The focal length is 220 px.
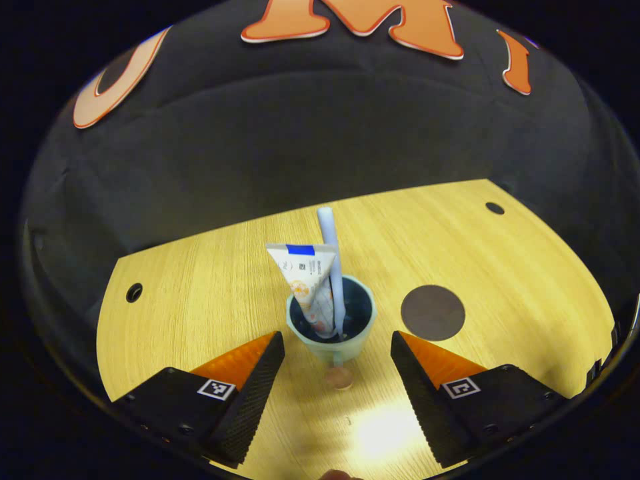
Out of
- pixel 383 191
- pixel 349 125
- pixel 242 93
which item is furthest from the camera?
pixel 383 191

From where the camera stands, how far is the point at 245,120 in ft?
0.926

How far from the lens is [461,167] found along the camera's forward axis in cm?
45.4

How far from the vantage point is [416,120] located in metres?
0.325

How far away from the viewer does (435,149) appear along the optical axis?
1.296ft

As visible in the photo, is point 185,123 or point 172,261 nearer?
point 185,123

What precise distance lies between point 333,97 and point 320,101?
2.2 centimetres

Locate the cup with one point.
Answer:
(331,325)

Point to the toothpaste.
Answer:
[309,283]

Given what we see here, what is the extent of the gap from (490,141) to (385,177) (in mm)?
349

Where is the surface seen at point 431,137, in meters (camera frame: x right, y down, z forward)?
(0.236, -0.254, 0.365)

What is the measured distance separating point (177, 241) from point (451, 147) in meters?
0.742

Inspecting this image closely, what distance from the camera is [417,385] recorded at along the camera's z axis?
0.075 meters

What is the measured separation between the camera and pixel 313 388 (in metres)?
0.223

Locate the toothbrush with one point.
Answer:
(335, 271)

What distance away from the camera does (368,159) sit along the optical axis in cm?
40.1

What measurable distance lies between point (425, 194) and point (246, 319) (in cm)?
52.0

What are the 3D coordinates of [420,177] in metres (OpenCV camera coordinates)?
(0.247, -0.178, 0.468)

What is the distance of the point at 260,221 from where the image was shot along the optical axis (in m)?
0.478

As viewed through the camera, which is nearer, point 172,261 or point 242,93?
point 242,93
